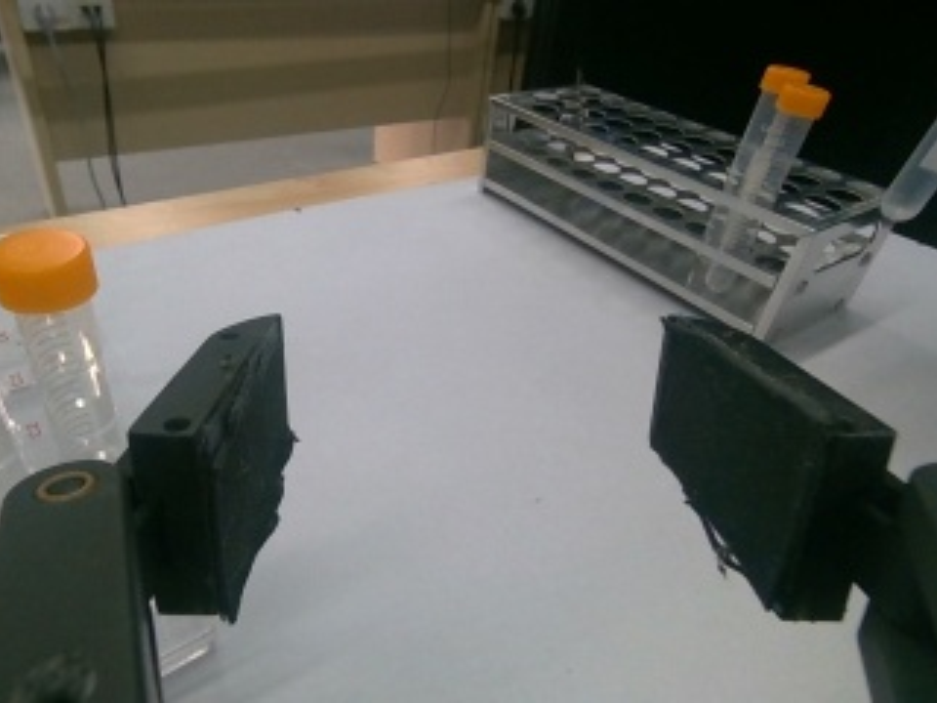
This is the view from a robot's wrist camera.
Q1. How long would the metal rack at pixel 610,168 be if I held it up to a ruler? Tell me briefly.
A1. Roughly 25.6 centimetres.

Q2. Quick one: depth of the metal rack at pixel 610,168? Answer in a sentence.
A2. It's roughly 42.6 centimetres from the lens.

